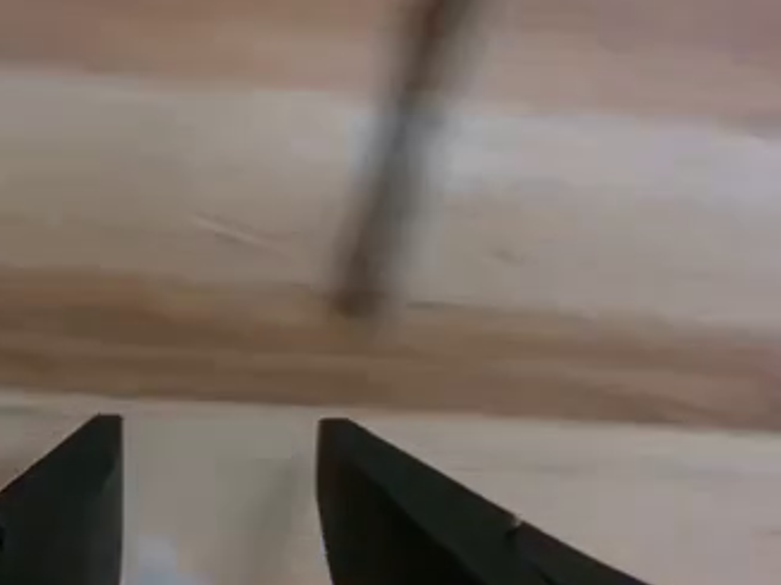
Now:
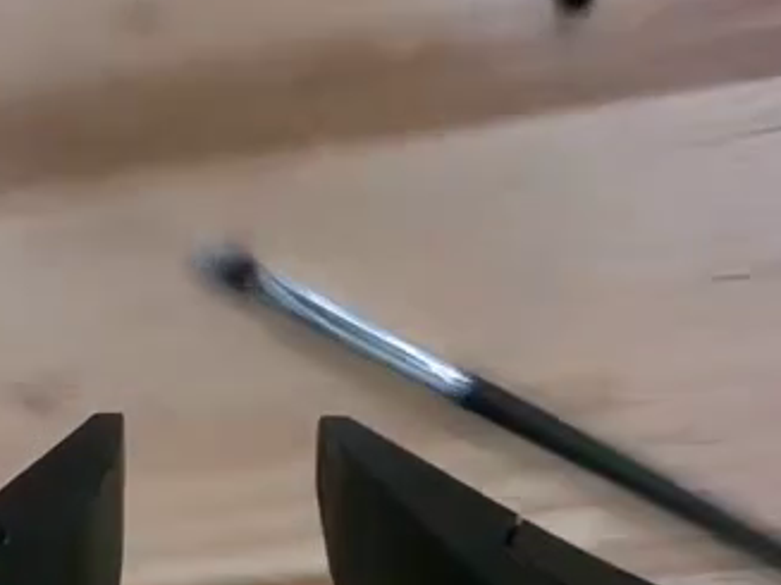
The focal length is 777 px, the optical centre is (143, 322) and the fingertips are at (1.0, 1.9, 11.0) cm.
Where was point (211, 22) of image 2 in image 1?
out of view
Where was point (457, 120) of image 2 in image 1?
[225, 393]
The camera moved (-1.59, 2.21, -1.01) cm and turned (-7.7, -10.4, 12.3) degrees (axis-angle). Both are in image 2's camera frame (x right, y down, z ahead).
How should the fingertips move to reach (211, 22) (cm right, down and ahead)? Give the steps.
In image 1: out of view, so can't triangulate
Depth by eye: about 11.7 cm
Right of the camera = (x - centre x) * depth / focal length = (211 - 143) * 11.7 / 777 = 1.0 cm
Down from the camera = (y - centre y) * depth / focal length = (22 - 322) * 11.7 / 777 = -4.5 cm
From the fingertips = (right, down, depth) - fingertips = (1.0, -4.5, 11.7) - (1.0, 1.9, 11.0) = (0.0, -6.4, 0.7) cm
Between the fingers? no
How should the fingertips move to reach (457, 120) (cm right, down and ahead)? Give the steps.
In image 1: (225, 393)
Lens distortion: small
With the camera's turn undone = (225, 393) rotated by (7.7, 10.4, -12.3) degrees = (373, 254)
Disparity in y = 254 - 120 = 134 px
Pixels from centre = 254 - 322 = -68 px
Depth = (focal length * move down - pixels from centre * move ahead) / disparity = (777 * 2.21 - (-68) * (-1.01)) / 134 = (1717.17 - 68.68) / 134 = 1648.49 / 134 = 12.3 cm
Right of the camera = (x - centre x) * depth / focal length = (457 - 143) * 12.3 / 777 = 5.0 cm
Down from the camera = (y - centre y) * depth / focal length = (120 - 322) * 12.3 / 777 = -3.2 cm
From the fingertips = (right, down, depth) - fingertips = (5.0, -3.2, 12.3) - (1.0, 1.9, 11.0) = (4.0, -5.1, 1.3) cm
Between the fingers? no
